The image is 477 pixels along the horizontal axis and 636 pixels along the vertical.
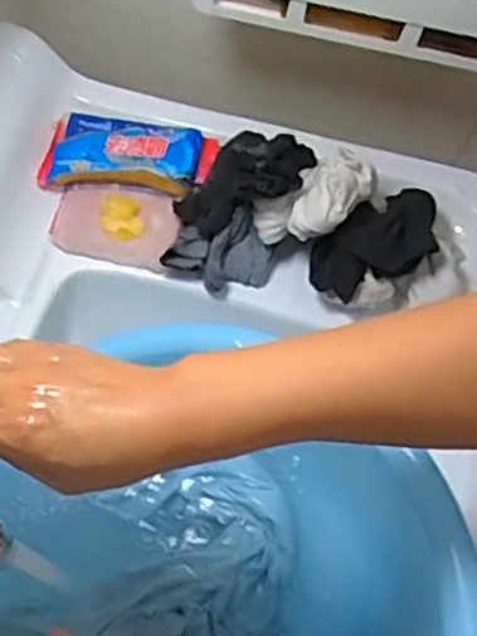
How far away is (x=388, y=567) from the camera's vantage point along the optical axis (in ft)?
1.786

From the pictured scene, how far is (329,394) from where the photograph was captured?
38.2 centimetres

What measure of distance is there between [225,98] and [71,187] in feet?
0.762

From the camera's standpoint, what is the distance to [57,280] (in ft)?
2.180

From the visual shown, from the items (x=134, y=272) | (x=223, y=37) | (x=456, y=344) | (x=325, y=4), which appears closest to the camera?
(x=456, y=344)

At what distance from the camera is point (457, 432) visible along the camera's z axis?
1.278ft

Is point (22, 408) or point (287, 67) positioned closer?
point (22, 408)

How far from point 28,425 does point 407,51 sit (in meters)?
0.385

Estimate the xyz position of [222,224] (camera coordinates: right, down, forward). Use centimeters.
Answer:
(-1.5, -7.4, 62.8)

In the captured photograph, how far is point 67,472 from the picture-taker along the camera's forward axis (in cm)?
39.2

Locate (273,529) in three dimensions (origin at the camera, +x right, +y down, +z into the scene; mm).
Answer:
(22, 143, 551)

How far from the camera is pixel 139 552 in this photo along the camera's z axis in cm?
54.4

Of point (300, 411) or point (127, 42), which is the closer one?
point (300, 411)

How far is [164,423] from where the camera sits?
0.386 metres

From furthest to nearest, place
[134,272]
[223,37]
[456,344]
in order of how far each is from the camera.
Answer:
[223,37]
[134,272]
[456,344]

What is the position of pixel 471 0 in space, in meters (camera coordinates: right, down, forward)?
(0.146, -0.203, 0.528)

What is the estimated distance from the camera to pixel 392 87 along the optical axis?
751 mm

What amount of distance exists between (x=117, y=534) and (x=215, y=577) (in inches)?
2.87

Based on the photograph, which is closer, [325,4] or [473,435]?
[473,435]

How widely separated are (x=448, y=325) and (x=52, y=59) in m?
0.454

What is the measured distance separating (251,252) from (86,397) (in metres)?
0.286

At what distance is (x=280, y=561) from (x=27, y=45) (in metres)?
0.462

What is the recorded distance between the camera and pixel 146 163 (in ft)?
2.137
